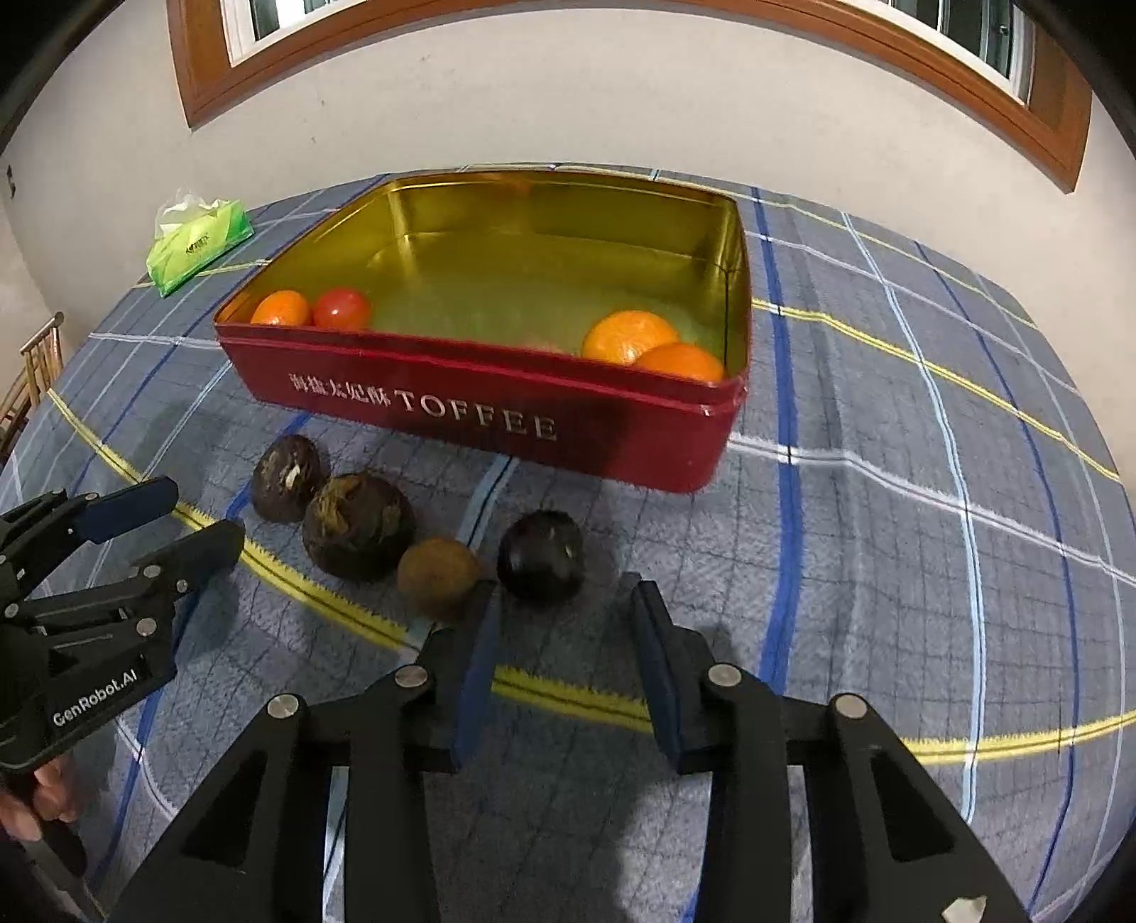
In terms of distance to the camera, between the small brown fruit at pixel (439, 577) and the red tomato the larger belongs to the red tomato.
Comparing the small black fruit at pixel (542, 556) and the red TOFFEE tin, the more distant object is the red TOFFEE tin.
